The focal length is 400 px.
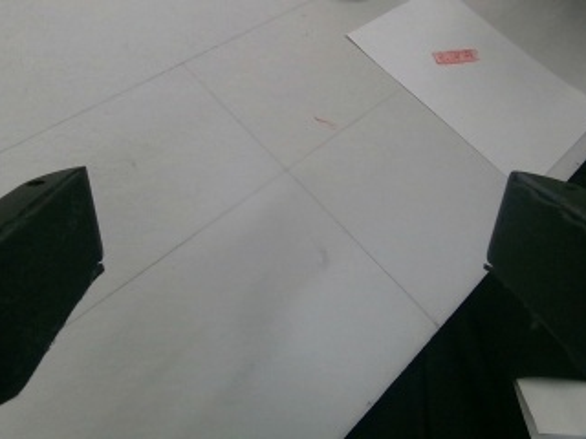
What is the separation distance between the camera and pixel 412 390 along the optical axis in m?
0.183

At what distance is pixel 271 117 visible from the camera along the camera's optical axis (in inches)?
8.85

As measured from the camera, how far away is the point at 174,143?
0.204 metres

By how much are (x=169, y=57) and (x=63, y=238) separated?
7.38 inches

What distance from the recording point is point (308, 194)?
0.207 metres

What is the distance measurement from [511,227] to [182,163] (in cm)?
15.7

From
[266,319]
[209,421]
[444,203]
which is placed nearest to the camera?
[209,421]

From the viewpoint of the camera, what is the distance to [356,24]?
274 mm

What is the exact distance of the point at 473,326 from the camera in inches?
8.77

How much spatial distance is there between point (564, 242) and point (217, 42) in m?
0.224

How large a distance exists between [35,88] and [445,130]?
0.234m

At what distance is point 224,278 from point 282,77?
0.428 ft

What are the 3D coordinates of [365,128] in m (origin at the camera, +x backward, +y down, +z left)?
(-0.235, -0.053, -0.042)

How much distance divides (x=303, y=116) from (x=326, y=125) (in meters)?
0.015

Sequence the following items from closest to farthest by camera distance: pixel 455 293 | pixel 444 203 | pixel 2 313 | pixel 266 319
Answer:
pixel 2 313 < pixel 266 319 < pixel 455 293 < pixel 444 203

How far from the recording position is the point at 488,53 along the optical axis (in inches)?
11.30

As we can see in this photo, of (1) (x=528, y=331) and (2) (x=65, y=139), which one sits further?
(1) (x=528, y=331)

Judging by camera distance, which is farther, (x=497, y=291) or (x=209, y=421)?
(x=497, y=291)

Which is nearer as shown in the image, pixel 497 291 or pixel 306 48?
pixel 497 291

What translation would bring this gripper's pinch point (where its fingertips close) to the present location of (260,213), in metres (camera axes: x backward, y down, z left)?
(-0.089, 0.001, 0.014)

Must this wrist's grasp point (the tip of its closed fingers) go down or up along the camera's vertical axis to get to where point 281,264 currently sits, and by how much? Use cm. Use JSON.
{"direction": "down", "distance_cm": 2.6}

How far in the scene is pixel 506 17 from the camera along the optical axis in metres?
0.310

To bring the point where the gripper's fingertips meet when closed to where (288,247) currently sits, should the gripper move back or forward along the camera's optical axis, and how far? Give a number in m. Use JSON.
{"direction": "forward", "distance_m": 0.084}

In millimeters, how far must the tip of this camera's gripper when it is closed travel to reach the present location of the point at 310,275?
87

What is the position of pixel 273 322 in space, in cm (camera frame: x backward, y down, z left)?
(-17.5, 4.6, 0.9)

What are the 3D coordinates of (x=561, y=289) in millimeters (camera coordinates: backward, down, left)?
(-75, 13, -48)

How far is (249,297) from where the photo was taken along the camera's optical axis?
0.178 meters
